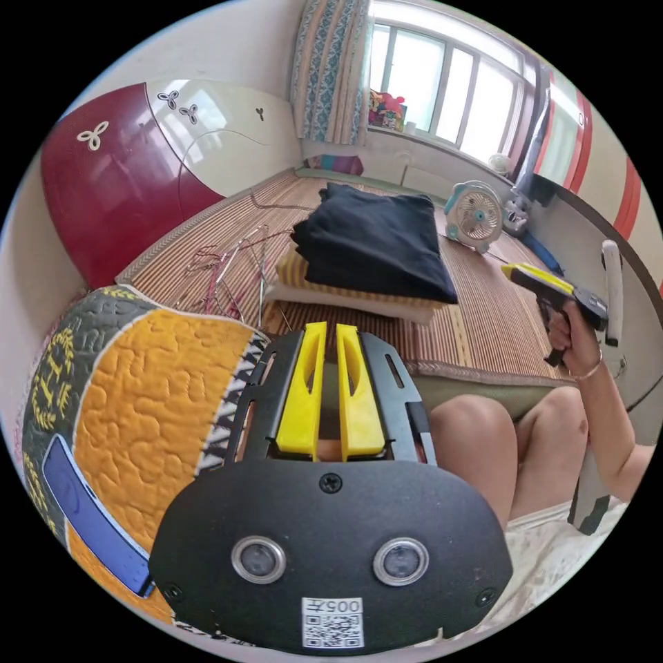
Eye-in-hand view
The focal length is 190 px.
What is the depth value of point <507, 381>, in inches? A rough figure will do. 17 inches
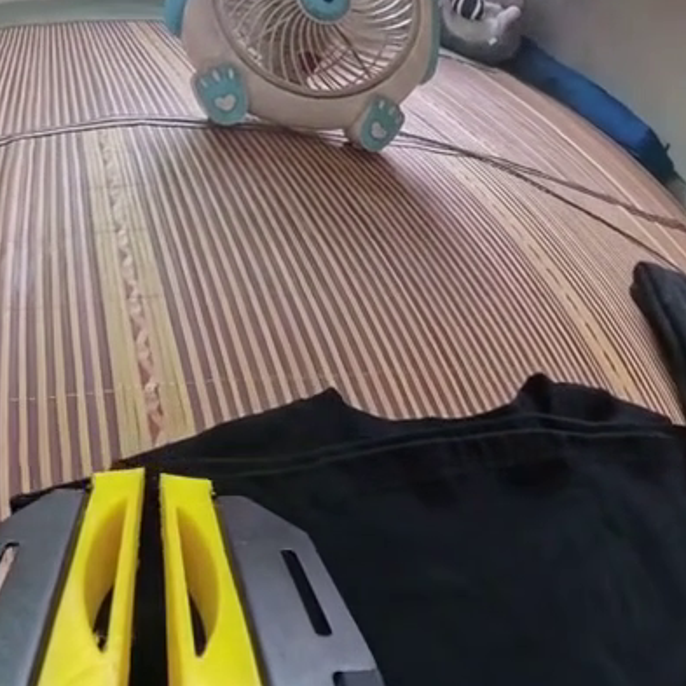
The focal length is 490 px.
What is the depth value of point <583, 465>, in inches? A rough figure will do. 16 inches
